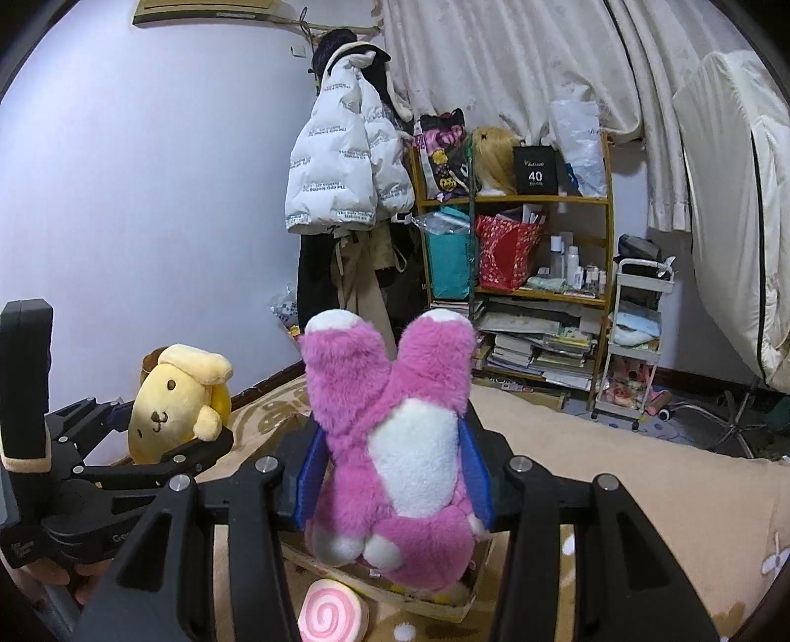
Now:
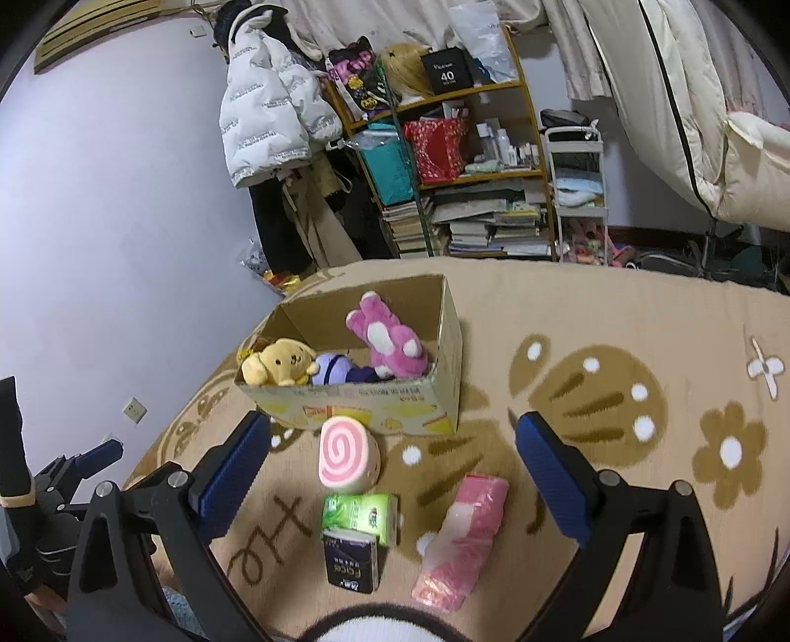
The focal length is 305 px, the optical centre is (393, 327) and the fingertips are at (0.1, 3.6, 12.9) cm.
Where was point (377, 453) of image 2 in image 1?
[367, 621]
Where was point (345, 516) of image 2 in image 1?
out of view
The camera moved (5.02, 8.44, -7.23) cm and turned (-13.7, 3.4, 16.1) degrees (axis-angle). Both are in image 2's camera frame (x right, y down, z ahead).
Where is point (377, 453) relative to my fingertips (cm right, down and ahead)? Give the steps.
In image 1: (367, 621)
Lens distortion: too large to triangulate
Depth: about 30.9 cm
Right of the camera: about -1.7 cm
Down from the camera: about 13.5 cm
From the fingertips = (right, down, depth) - fingertips = (-1.7, 13.5, 30.9) - (0.1, 3.6, 12.9) = (-1.8, 9.9, 18.0) cm
Would closing now pinch that exact spot? no
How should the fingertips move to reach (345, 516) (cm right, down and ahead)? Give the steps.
In image 1: out of view, so can't triangulate
Depth: about 25.3 cm
Right of the camera: about -4.7 cm
Down from the camera: about 18.3 cm
From the fingertips = (right, down, depth) - fingertips = (-4.7, 18.3, 25.3) - (0.1, 3.6, 12.9) = (-4.8, 14.7, 12.4) cm
Would closing now pinch that exact spot? no
